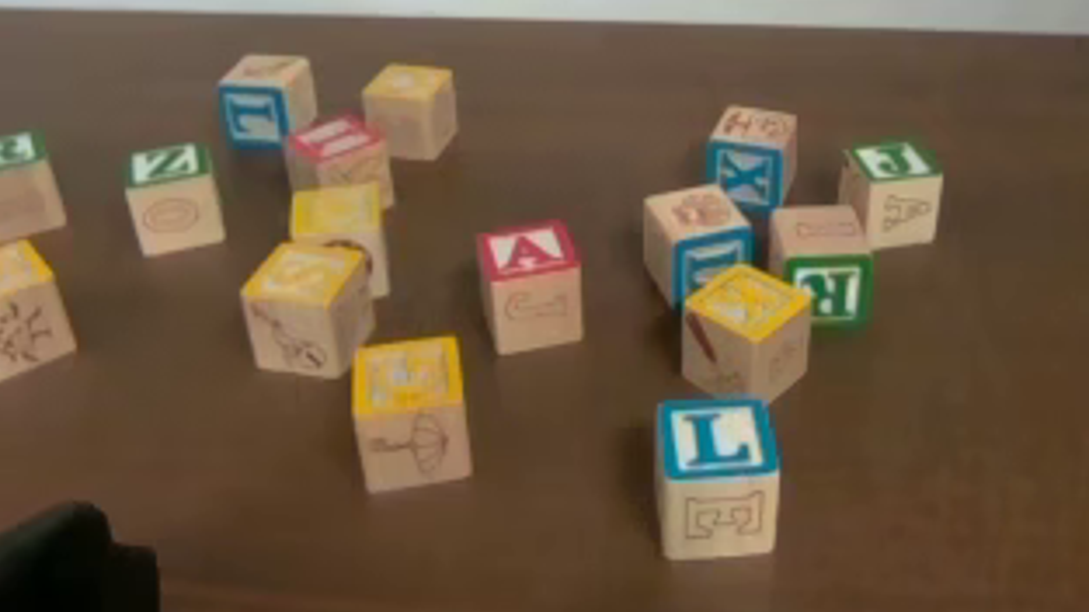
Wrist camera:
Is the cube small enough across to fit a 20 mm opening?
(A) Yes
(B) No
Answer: B
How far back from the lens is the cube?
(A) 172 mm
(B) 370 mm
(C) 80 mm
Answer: B
